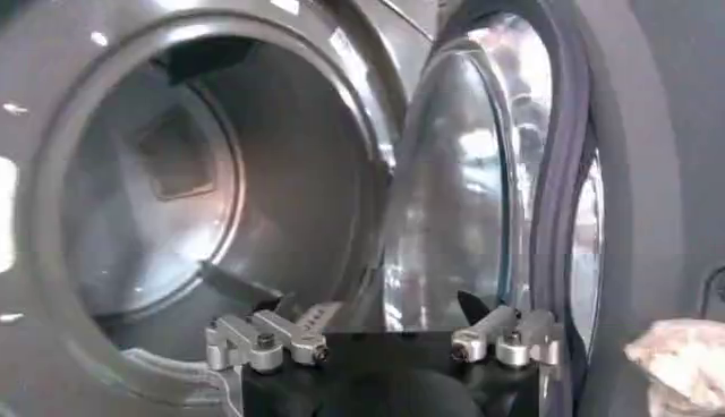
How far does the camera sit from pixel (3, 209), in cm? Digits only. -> 27.3
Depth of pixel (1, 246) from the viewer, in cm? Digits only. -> 27.5
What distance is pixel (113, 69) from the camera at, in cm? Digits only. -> 31.7
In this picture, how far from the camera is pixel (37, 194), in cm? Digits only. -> 29.0
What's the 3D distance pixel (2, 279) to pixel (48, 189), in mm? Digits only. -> 73
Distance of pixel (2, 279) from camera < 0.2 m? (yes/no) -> no
